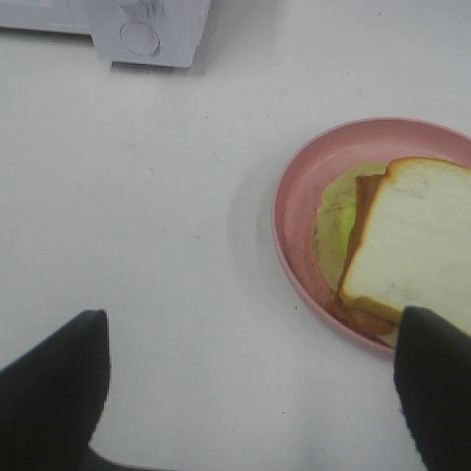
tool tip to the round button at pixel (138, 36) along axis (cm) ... 38.2
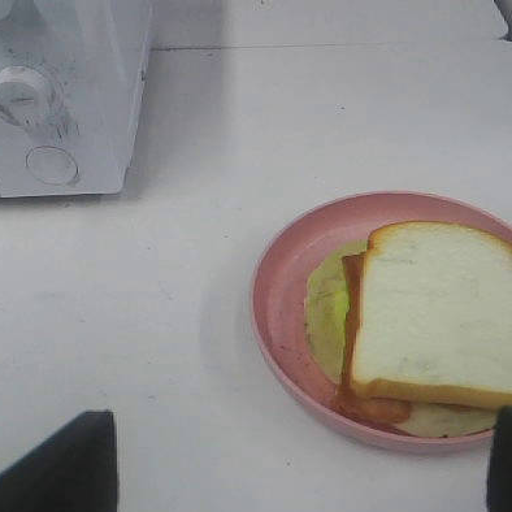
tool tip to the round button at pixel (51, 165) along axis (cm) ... 38.6
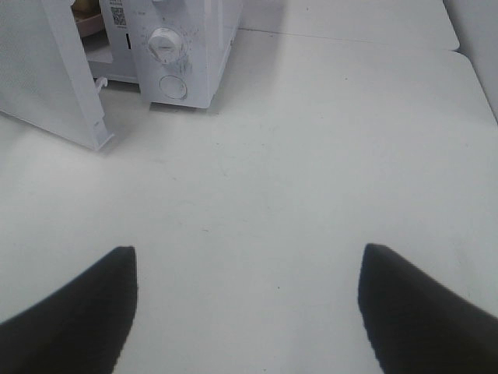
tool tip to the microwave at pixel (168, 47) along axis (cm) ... 36.2
